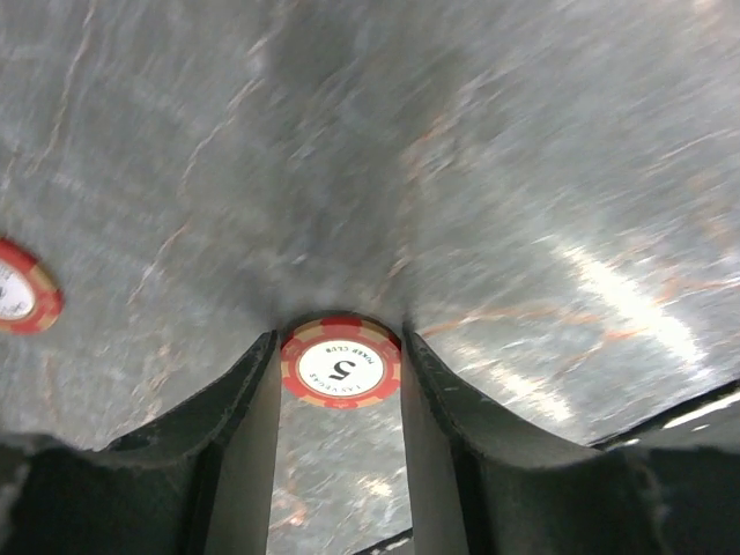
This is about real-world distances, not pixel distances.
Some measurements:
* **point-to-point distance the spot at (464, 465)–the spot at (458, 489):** 0.5 centimeters
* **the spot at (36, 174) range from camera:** 11.8 centimeters
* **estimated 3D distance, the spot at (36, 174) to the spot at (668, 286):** 16.1 centimeters
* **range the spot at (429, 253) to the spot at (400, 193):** 1.9 centimeters
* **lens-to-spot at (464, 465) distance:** 6.5 centimeters
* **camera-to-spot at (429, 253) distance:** 12.8 centimeters
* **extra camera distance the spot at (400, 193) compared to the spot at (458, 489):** 4.9 centimeters
